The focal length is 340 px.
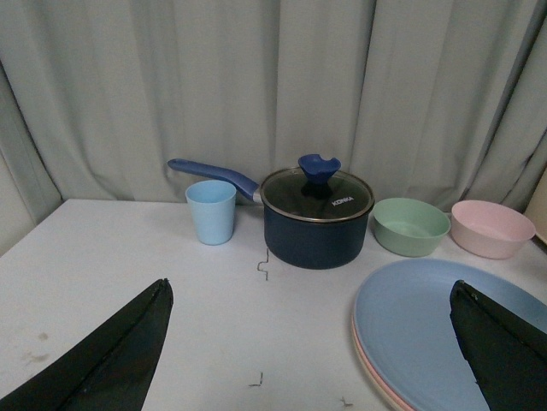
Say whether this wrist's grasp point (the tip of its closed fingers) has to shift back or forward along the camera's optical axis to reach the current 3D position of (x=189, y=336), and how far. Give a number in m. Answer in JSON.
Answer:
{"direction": "forward", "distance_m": 0.290}

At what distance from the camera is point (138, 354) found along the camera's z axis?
0.08 metres

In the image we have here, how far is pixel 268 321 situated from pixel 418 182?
37.2 centimetres

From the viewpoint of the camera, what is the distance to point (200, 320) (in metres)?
0.41

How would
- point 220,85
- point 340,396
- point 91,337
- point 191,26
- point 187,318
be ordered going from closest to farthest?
point 91,337 → point 340,396 → point 187,318 → point 191,26 → point 220,85

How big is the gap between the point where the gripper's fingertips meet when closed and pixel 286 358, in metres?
0.30

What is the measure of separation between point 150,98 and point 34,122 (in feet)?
0.66

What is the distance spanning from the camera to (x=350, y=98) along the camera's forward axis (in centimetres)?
51.1

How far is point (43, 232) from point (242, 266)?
0.35m

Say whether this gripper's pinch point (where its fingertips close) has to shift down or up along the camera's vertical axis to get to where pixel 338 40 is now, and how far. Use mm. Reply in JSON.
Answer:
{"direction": "up", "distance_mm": 253}

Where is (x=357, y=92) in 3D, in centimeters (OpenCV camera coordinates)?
(12.6, -17.6, 50.9)

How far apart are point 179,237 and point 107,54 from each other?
288 millimetres

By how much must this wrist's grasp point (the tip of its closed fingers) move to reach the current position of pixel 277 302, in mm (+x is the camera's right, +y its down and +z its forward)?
(-4, 97, 338)

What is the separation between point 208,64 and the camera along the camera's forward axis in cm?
48.5

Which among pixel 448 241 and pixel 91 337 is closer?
pixel 91 337

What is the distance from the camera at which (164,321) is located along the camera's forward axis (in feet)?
0.31

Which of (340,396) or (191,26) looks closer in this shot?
(340,396)

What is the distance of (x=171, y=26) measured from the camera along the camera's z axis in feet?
1.54

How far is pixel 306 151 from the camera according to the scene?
1.849ft

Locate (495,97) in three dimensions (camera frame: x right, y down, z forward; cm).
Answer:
(32.8, -16.7, 49.9)

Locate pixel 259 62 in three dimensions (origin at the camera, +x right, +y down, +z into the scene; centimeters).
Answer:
(-2.0, -21.1, 48.7)

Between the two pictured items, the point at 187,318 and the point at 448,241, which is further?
the point at 448,241

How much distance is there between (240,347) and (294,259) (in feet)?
0.51

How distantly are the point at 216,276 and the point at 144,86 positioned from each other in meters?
0.30

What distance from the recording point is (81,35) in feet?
1.56

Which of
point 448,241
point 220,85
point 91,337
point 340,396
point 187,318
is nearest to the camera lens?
point 91,337

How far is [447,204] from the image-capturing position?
0.62 meters
